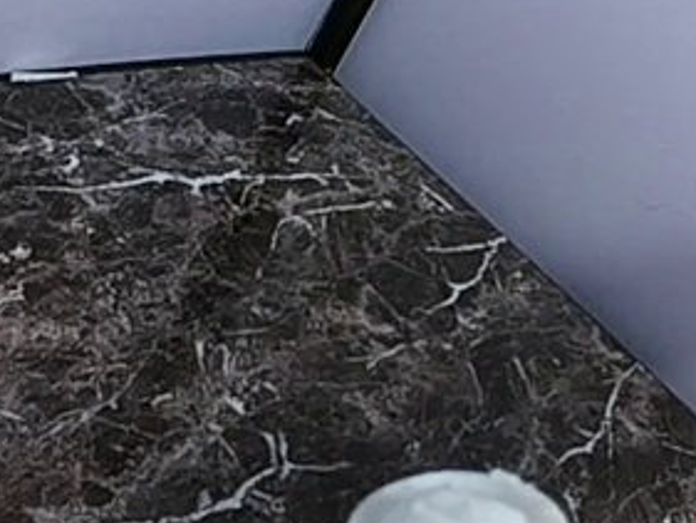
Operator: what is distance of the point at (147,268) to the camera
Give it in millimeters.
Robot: 551 millimeters
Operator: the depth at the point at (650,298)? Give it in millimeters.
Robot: 804 millimeters
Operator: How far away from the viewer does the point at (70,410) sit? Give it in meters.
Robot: 0.442 meters
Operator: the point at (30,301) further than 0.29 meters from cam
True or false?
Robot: True
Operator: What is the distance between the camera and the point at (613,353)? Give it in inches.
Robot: 29.1 inches
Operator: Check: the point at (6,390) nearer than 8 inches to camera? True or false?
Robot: False
